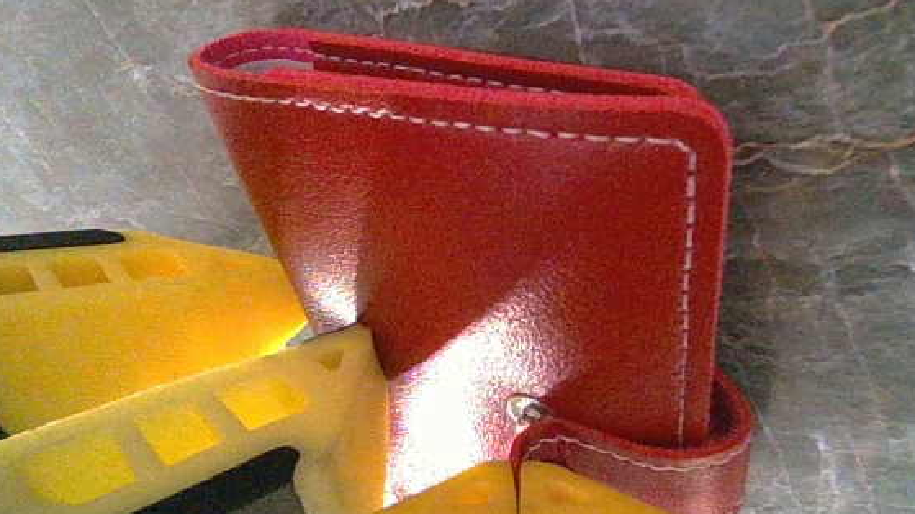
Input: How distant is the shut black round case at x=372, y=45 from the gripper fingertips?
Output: I don't see the shut black round case anywhere in the frame.
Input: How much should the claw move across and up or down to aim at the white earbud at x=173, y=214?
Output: The camera can't see the white earbud from here.
